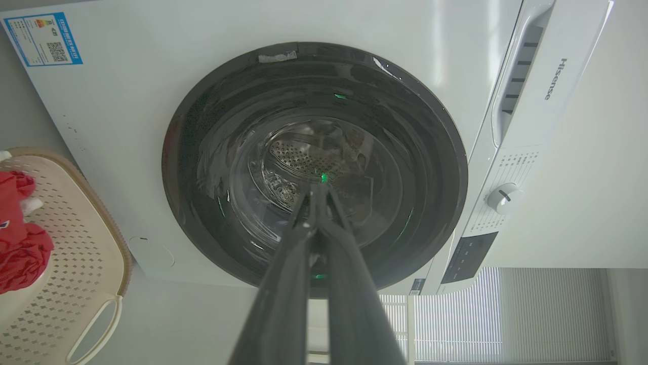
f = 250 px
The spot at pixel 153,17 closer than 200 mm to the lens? no
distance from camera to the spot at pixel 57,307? 389 mm
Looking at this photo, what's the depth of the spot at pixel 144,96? 372 mm
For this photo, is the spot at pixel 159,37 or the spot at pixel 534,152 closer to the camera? the spot at pixel 159,37
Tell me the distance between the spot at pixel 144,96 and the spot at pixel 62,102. 161 mm
